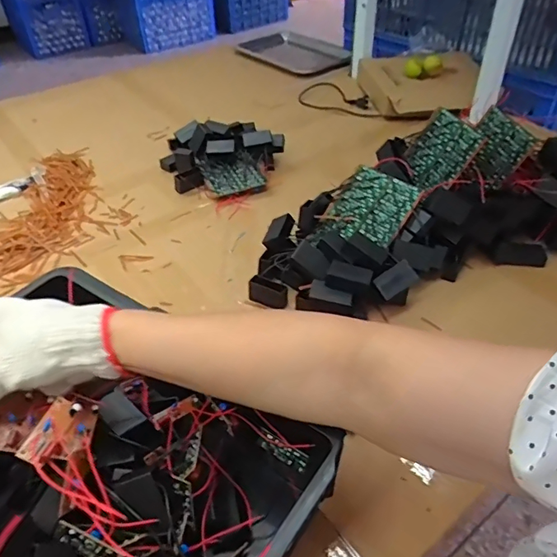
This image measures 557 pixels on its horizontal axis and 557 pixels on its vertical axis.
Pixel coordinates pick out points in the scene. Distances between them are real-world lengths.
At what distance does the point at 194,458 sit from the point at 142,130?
809 millimetres

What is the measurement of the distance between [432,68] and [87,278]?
843 mm

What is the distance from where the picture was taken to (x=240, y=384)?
0.33 meters

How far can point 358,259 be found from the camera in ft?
1.80

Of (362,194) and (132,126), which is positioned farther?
(132,126)

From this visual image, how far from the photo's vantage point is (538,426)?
234mm

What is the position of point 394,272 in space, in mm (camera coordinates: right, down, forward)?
(134, -7, 554)

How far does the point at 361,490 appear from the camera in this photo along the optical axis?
418 mm

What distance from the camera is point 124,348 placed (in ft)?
1.08

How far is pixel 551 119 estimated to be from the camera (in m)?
1.21

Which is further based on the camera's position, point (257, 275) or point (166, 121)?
point (166, 121)

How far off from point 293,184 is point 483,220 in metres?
0.30

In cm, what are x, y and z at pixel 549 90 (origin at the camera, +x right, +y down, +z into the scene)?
(60.2, -41.7, 106.0)

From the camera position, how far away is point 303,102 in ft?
3.56

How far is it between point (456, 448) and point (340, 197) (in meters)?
0.40

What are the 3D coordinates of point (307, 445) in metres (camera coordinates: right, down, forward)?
(0.022, 0.127, 0.363)

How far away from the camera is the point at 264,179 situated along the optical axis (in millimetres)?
782

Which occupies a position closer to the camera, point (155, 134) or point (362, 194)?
point (362, 194)

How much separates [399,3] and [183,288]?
1.08 metres

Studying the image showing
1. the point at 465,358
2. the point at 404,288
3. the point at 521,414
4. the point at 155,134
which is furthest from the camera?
the point at 155,134

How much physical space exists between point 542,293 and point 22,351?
60.8 centimetres

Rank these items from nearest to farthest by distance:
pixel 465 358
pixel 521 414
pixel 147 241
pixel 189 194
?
pixel 521 414
pixel 465 358
pixel 147 241
pixel 189 194

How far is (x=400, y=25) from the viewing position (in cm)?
127.9
